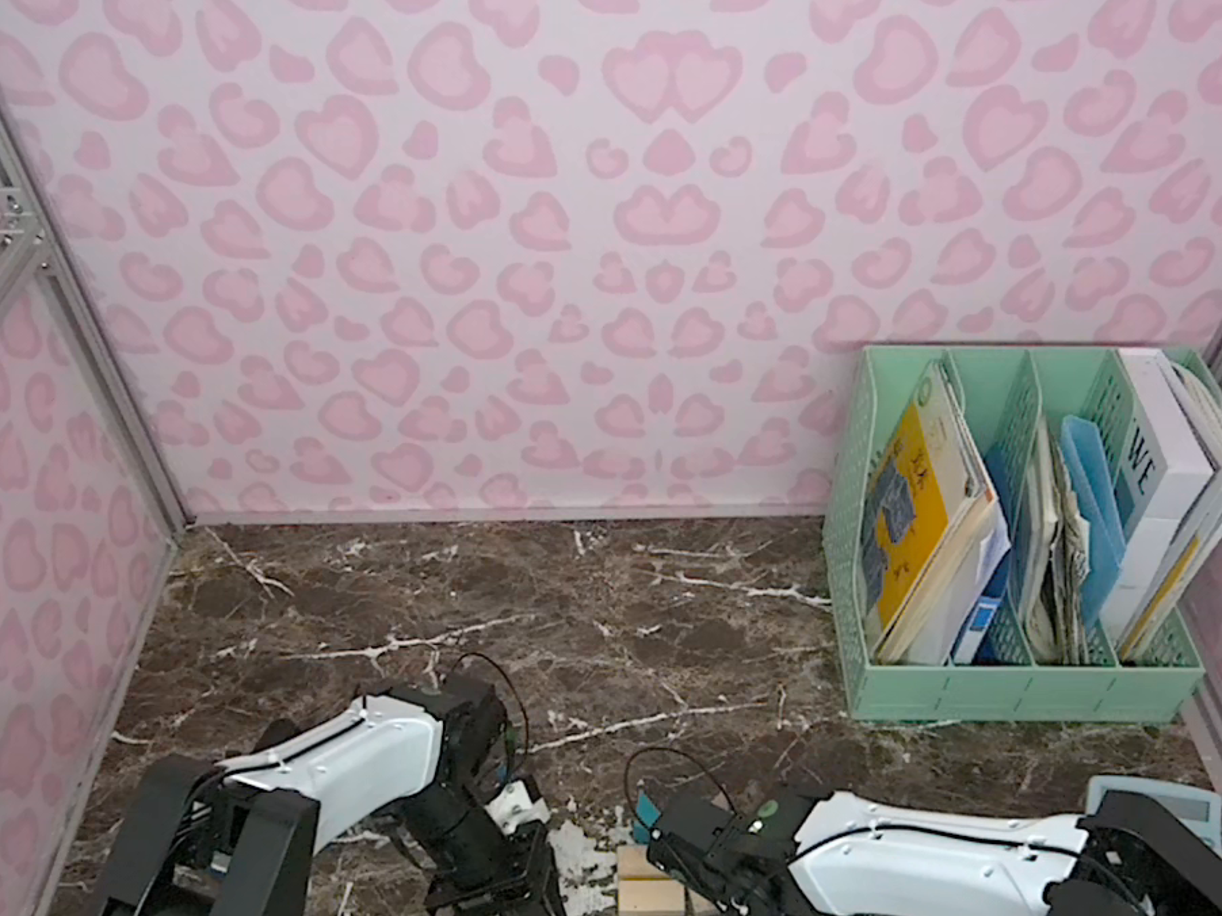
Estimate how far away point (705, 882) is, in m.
0.72
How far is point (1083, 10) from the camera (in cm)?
85.0
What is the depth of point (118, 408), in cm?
111.2
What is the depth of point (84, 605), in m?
1.10
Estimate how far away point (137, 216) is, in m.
0.98
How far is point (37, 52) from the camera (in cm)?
86.5
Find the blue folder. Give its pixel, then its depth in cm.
(1096, 495), 90.4 cm
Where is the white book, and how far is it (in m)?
(1184, 477), 0.901 m
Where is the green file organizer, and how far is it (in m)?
(1027, 530), 0.940 m
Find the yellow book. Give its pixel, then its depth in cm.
(930, 492), 97.1 cm
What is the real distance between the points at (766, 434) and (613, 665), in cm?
33.5
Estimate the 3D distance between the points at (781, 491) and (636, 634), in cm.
28.6
